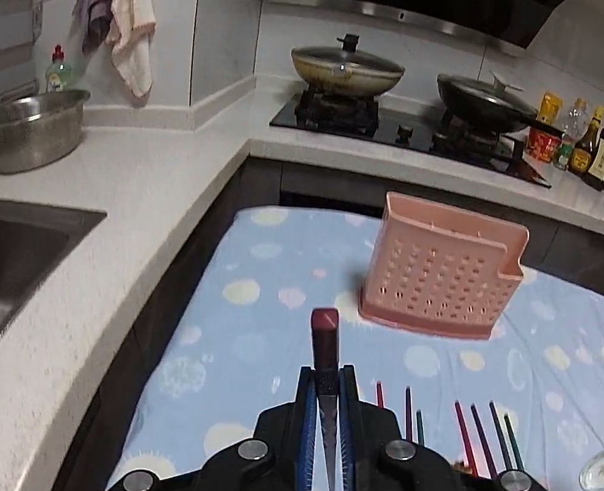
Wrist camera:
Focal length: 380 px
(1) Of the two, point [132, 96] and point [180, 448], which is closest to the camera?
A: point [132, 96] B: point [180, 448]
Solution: B: point [180, 448]
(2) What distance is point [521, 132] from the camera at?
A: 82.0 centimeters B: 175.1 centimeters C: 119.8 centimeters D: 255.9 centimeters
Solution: C: 119.8 centimeters
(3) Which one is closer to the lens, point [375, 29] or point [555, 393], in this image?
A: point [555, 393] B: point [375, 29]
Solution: A: point [555, 393]
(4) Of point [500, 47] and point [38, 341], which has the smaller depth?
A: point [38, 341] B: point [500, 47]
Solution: A: point [38, 341]
